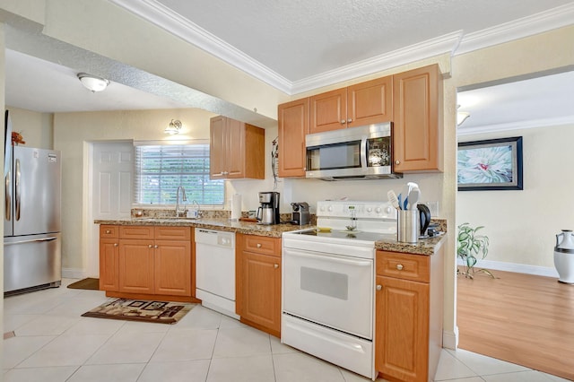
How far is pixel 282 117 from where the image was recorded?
3.01 meters

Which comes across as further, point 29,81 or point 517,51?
point 29,81

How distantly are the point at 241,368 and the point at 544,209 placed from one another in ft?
16.5

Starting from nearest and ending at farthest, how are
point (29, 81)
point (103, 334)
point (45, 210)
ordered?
point (103, 334), point (29, 81), point (45, 210)

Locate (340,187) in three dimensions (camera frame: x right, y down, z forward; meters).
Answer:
(0.56, -0.03, 2.91)

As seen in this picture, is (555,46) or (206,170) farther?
(206,170)

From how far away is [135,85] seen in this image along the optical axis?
2150 millimetres

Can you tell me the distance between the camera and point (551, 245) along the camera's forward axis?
429 cm

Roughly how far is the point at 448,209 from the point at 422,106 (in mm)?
871

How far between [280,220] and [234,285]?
2.92ft

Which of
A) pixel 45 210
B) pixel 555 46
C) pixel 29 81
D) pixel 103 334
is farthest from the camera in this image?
pixel 45 210

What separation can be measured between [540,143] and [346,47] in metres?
4.02

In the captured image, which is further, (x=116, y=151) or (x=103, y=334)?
(x=116, y=151)

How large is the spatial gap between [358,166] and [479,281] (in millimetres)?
3193

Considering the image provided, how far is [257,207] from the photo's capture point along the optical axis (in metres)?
3.52

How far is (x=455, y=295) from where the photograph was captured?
233 cm

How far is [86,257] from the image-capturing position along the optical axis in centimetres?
423

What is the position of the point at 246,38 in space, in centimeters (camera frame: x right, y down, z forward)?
(-33, -122, 222)

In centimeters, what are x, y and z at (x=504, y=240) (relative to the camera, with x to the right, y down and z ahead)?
(363, 83, 466)

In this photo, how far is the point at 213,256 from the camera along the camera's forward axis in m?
2.92

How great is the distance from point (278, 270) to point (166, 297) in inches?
66.6

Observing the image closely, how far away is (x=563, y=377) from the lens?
1.90 m

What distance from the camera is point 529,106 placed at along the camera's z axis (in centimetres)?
370
